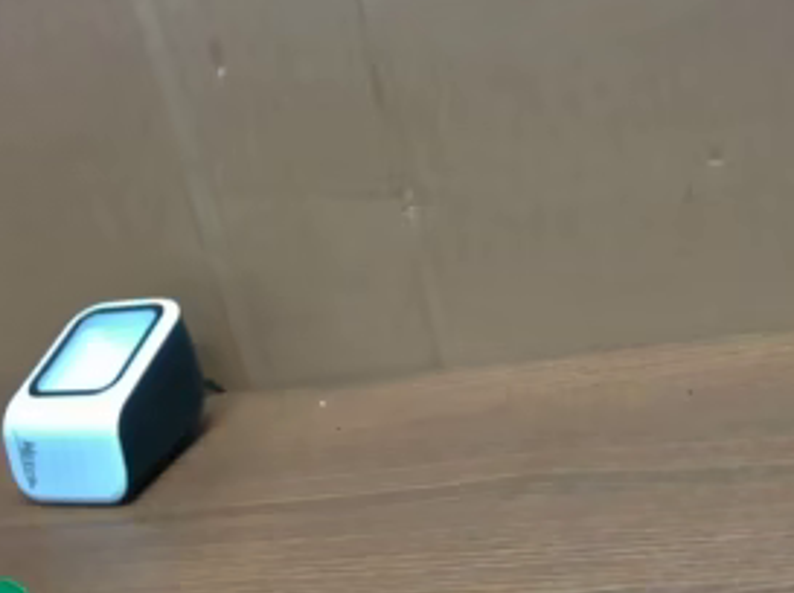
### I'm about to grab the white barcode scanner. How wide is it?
Just about 14.1 centimeters.

